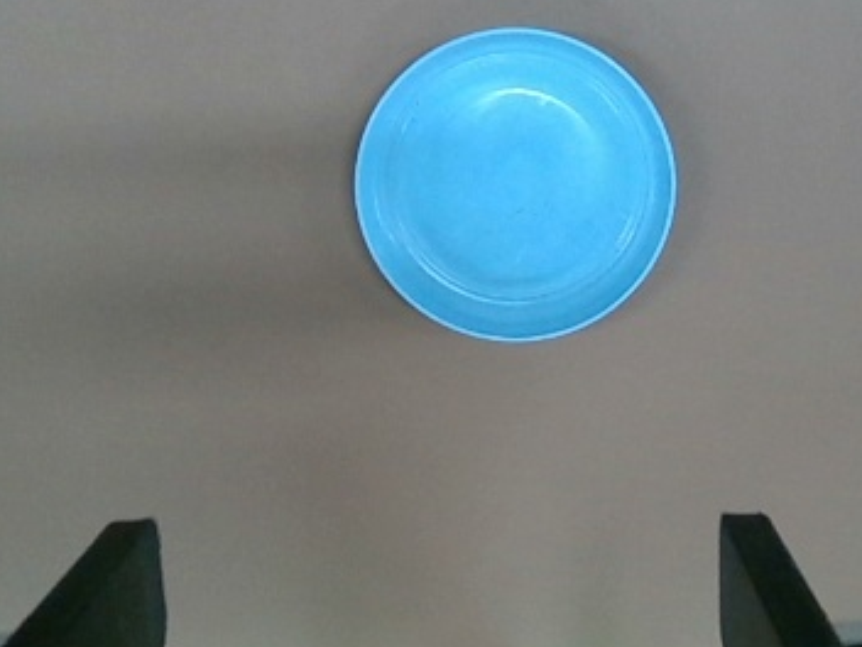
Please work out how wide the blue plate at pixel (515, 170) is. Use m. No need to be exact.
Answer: 0.20
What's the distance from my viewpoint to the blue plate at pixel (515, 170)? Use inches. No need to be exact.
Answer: 24
